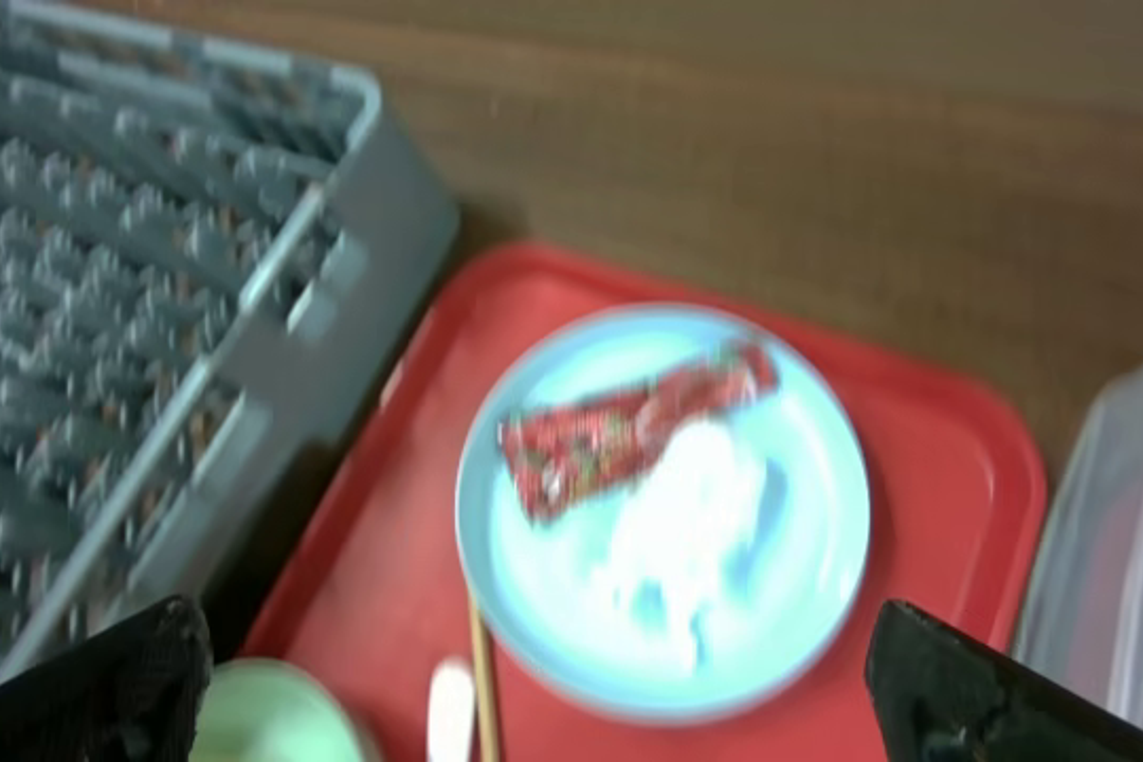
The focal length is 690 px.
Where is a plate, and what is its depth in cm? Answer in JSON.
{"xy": [767, 633], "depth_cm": 28.3}
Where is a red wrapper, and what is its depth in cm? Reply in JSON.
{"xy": [578, 447], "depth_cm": 33.2}
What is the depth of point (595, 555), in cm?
32.0
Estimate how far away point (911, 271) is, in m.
0.34
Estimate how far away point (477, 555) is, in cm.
32.6
